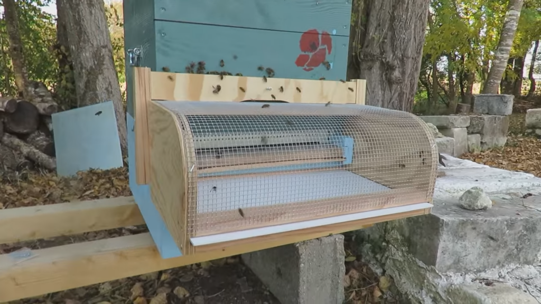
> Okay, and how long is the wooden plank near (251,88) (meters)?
0.393 m
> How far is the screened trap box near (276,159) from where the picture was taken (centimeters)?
86.2 cm
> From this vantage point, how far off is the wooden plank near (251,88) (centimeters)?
90.4 cm
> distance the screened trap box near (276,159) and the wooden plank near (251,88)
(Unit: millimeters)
151 mm
